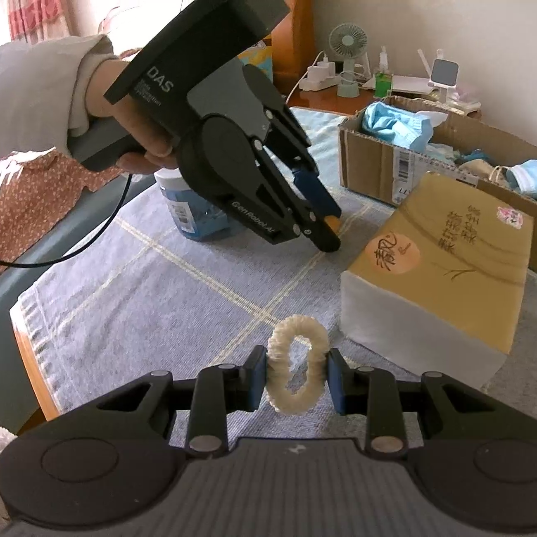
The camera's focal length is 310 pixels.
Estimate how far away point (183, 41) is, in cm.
8.7
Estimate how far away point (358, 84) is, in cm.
72.9
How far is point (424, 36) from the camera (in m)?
0.62
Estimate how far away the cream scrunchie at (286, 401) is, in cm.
15.2
